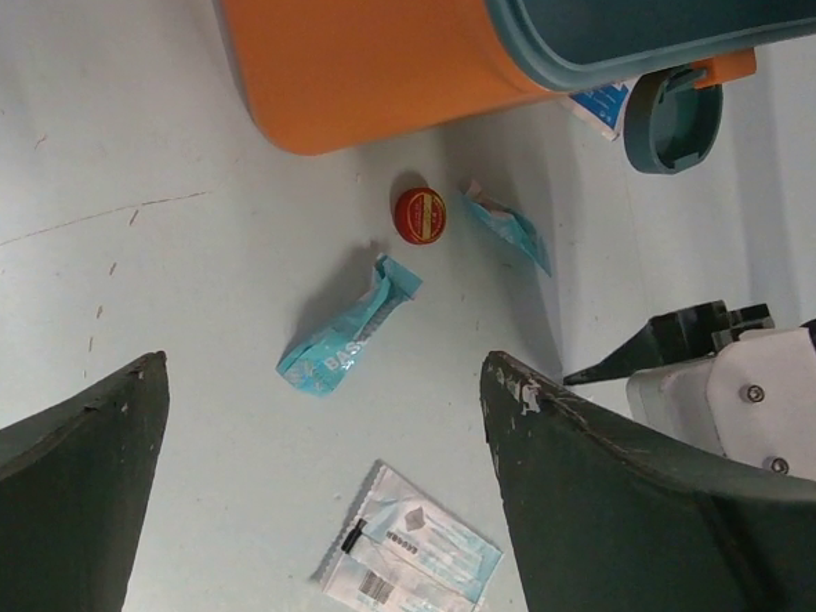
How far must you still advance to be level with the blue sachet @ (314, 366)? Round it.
It's 5 centimeters.
